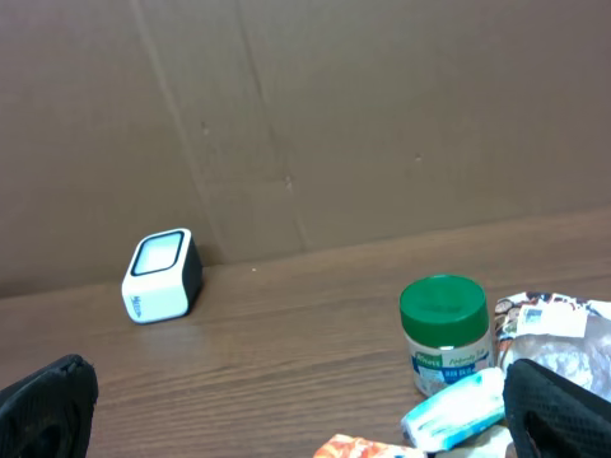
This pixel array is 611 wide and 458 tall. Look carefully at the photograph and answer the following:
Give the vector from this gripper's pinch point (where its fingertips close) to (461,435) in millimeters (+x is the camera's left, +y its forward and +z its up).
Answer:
(-98, 165, -97)

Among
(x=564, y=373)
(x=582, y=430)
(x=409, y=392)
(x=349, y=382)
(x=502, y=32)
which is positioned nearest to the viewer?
(x=582, y=430)

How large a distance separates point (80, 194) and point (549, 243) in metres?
0.724

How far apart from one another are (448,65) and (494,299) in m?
0.294

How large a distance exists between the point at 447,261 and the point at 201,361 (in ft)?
1.056

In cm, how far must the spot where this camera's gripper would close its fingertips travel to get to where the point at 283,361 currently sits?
34.9

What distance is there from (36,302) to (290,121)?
584 mm

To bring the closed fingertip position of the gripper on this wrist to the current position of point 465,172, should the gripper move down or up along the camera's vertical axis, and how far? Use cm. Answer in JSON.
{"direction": "up", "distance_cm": 11.3}

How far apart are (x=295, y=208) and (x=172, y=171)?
0.677ft

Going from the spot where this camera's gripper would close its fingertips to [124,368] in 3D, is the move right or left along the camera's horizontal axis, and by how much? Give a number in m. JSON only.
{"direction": "left", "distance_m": 0.216}

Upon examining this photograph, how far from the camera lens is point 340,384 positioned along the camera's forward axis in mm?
379

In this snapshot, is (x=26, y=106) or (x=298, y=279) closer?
(x=298, y=279)

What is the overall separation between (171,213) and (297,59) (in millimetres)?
325

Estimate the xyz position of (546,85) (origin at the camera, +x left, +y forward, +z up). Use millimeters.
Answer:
(-299, 504, 177)

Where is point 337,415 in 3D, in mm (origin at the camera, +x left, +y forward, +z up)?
(-27, 347, -157)

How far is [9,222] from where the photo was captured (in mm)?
776

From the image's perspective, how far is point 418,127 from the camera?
21.84 inches

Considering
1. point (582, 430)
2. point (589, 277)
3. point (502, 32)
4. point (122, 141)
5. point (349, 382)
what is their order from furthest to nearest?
point (122, 141), point (502, 32), point (589, 277), point (349, 382), point (582, 430)

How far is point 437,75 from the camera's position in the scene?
0.524 meters

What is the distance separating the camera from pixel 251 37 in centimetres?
54.9

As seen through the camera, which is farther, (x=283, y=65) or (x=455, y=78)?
(x=283, y=65)

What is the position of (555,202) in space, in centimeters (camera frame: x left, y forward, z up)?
(-34.3, 56.0, 3.6)

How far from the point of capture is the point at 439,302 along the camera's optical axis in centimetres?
31.4

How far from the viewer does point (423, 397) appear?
34.0 centimetres

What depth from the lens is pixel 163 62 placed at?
0.588 m

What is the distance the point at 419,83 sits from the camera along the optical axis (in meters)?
0.532

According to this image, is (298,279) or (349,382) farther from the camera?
(298,279)
